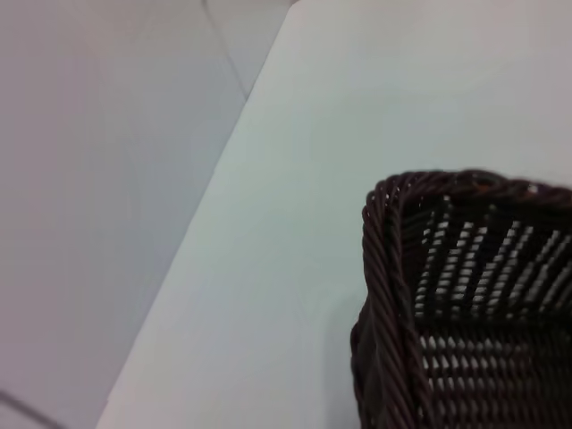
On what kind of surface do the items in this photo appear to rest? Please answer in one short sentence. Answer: They appear to rest on a plain, smooth white surface.
Okay, the white tabletop at (294, 223) versus the spot at (507, 32): which one's closer to the camera? Answer: The white tabletop at (294, 223), it seems.
Give me the depth of the spot at (244, 264). Answer: Maybe 50.5 cm.
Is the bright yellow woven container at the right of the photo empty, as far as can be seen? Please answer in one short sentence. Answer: The woven container is dark brown rather than bright yellow, and no contents are visible in it.
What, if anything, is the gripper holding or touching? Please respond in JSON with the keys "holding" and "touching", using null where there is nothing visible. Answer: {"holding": null, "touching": null}
